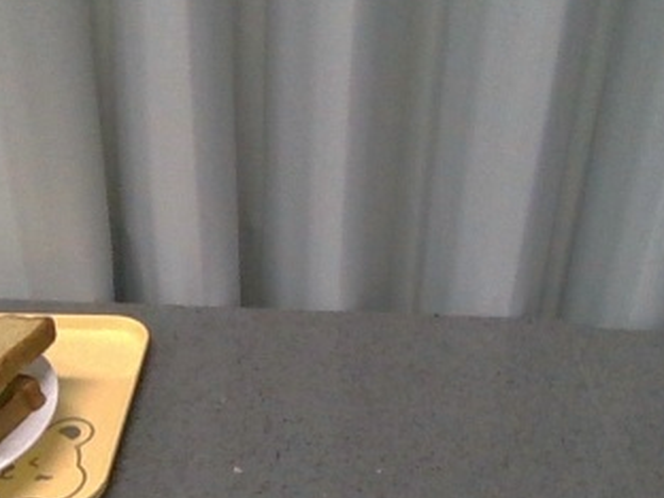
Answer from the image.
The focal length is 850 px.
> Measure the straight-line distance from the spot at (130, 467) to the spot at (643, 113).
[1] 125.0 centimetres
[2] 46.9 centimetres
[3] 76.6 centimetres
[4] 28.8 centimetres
[2] 46.9 centimetres
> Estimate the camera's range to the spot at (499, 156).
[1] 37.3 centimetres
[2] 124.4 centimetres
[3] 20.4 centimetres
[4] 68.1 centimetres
[4] 68.1 centimetres
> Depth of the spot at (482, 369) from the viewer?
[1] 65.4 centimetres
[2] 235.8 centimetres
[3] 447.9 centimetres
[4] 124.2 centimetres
[1] 65.4 centimetres
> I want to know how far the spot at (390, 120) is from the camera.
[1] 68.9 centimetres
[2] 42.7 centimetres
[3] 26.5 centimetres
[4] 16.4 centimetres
[1] 68.9 centimetres
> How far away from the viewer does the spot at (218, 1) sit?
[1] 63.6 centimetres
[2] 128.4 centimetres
[1] 63.6 centimetres
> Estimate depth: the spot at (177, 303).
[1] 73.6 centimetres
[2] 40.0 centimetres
[1] 73.6 centimetres
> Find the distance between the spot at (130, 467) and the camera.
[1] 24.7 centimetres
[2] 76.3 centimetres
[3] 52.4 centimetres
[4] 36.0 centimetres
[3] 52.4 centimetres
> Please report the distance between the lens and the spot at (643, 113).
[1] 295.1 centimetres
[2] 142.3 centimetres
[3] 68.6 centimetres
[3] 68.6 centimetres
